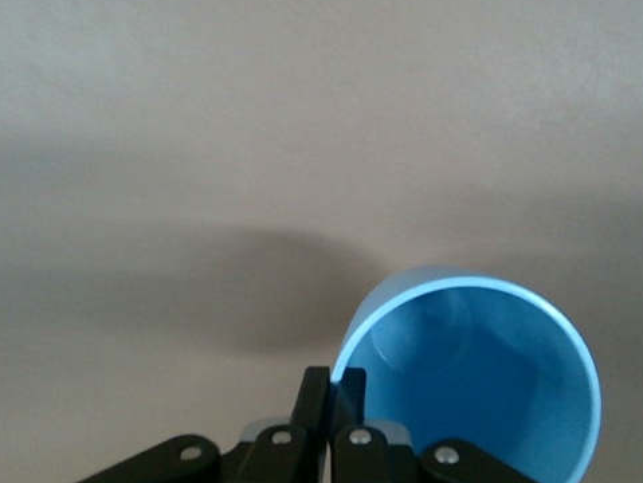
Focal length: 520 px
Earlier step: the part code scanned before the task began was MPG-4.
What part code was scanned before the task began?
MPG-4
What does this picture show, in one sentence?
A black gripper is beside an open blue cup, with a plain beige-grey surface and soft shadows behind them.
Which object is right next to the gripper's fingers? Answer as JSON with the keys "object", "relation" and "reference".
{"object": "blue cup", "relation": "next to", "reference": "gripper fingers"}
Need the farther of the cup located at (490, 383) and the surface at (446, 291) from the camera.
the surface at (446, 291)
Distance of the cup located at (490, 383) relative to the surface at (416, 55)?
18.2 cm
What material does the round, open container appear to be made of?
Smooth plastic
